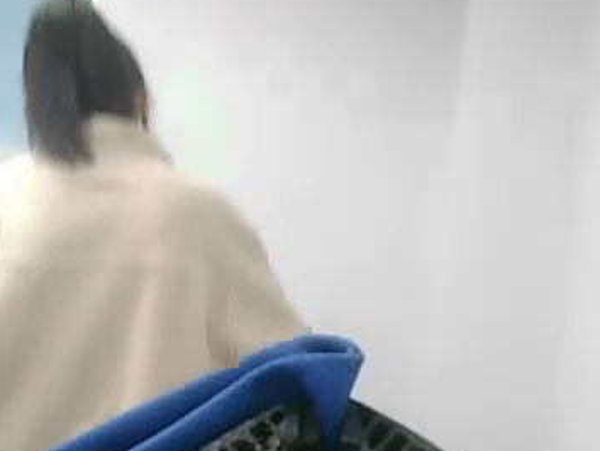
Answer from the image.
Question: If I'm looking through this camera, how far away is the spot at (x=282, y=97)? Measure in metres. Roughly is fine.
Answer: 1.41 m

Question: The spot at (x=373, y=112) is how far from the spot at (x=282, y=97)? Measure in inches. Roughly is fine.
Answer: 7 in

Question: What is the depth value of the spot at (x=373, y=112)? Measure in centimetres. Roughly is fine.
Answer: 138 cm

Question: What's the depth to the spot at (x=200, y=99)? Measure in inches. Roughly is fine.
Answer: 56 in

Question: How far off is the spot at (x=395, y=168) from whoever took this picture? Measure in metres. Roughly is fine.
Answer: 1.36 m

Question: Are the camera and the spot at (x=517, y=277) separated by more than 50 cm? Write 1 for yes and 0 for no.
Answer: 1

